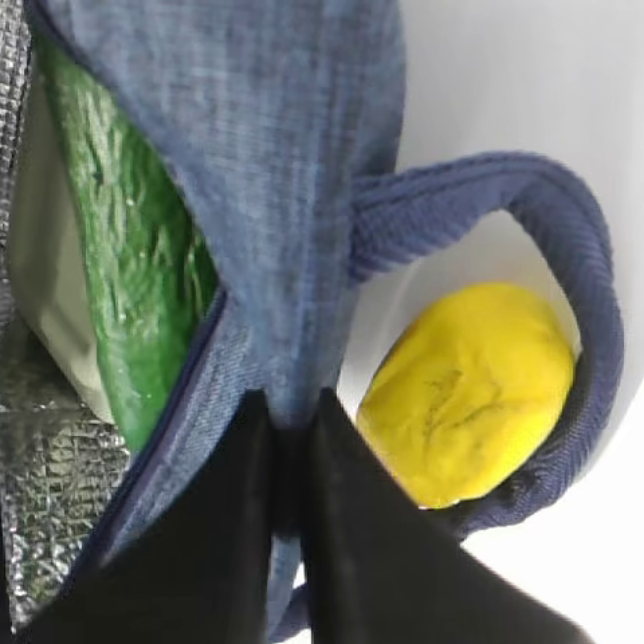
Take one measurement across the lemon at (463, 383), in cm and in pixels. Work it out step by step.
Actual size ≈ 4.2 cm
Endpoints: (408, 329), (532, 452)
Size in pixels = sqrt((532 - 408)^2 + (452 - 329)^2) = 175 px
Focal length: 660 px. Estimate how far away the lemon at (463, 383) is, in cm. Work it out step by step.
Distance from the camera = focal length * actual size / size in pixels = 660 * 4.2 / 175 = 15.8 cm
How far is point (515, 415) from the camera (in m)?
0.157
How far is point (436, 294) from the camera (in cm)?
20.6
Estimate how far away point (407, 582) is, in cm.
6.5
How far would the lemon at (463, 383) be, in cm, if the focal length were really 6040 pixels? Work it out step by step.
Distance from the camera = focal length * actual size / size in pixels = 6040 * 4.2 / 175 = 145.0 cm
